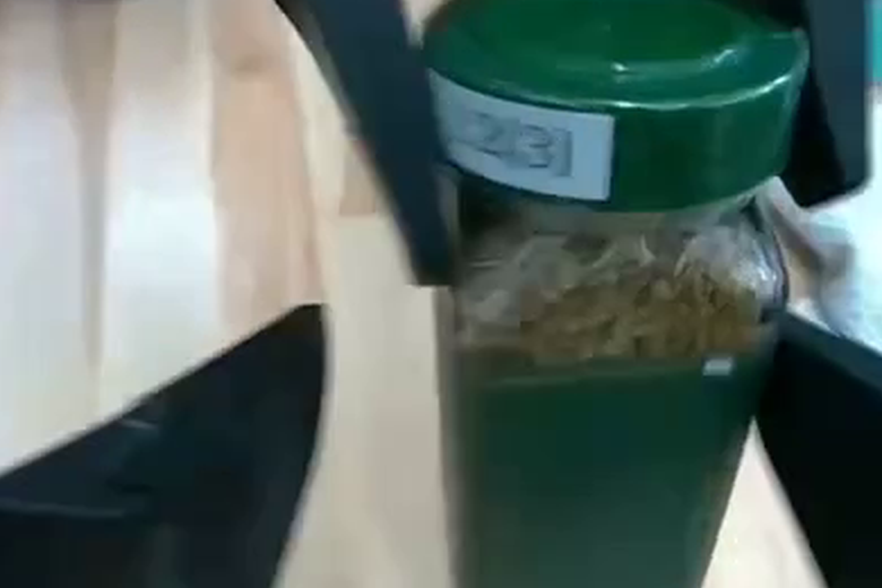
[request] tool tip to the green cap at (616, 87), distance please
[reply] 4.9 cm
